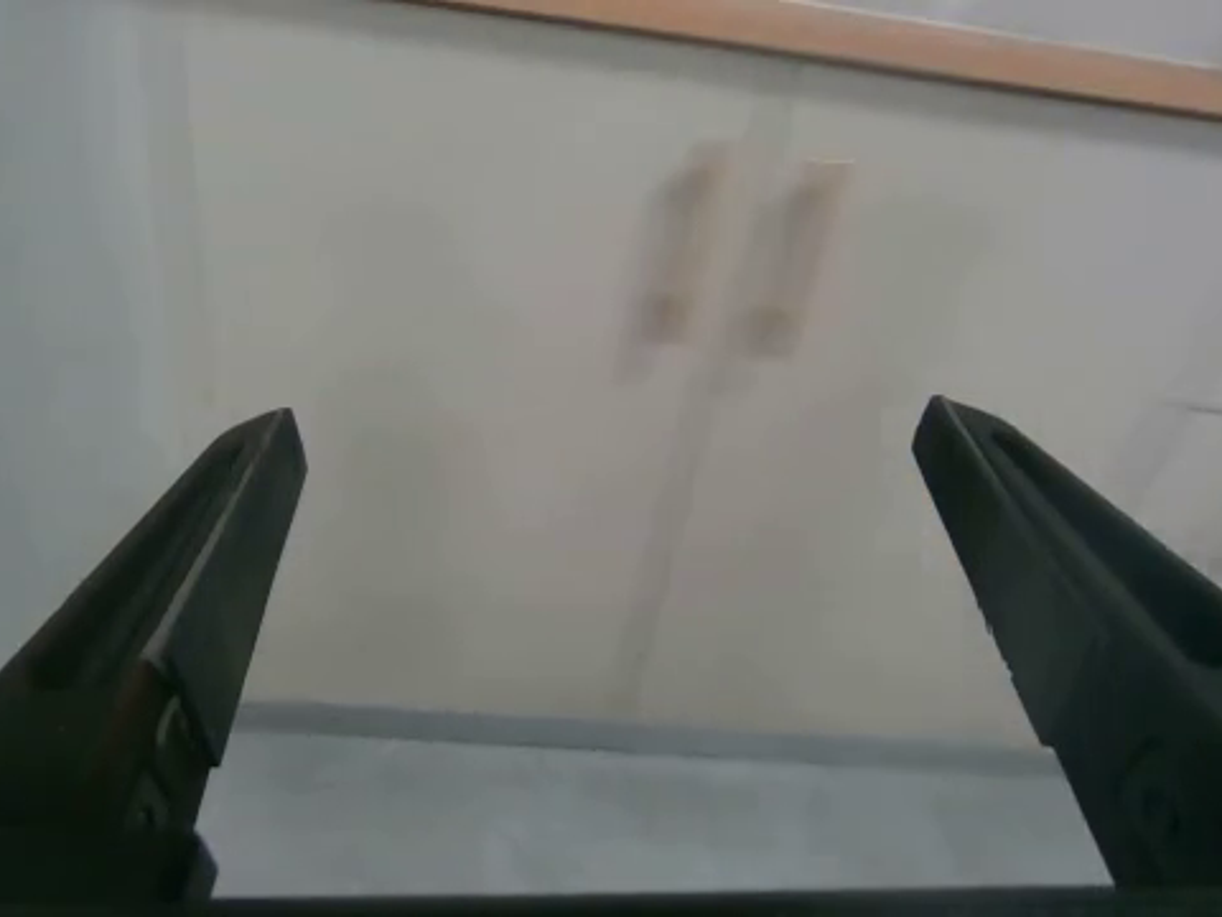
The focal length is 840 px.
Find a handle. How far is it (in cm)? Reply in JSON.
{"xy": [813, 202], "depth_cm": 55.9}
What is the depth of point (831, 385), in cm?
64.0
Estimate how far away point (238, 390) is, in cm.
61.7
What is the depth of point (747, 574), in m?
0.74
